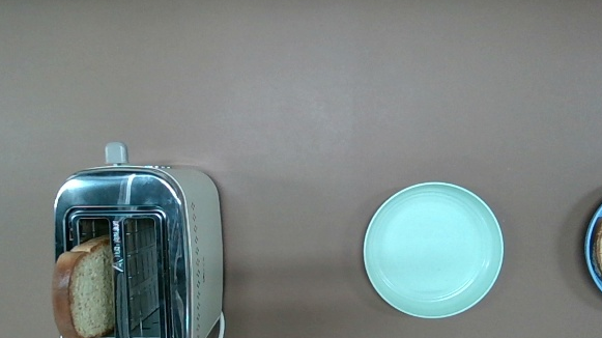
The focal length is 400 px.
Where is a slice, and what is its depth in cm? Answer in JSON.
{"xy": [82, 286], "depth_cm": 41.6}
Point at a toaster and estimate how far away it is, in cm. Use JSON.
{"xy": [155, 212], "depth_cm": 43.4}
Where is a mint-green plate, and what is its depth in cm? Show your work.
Position in the image: (434, 236)
Endpoints: (364, 250), (503, 250)
Size in the image = 503 − 364 = 139 px
True size ≈ 19.9 cm
Depth = focal length × true size ÷ size in the image = 400 × 19.9 ÷ 139 = 57.3 cm
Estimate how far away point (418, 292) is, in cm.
59.8
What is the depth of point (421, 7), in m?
0.574
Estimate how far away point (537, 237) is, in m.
0.587
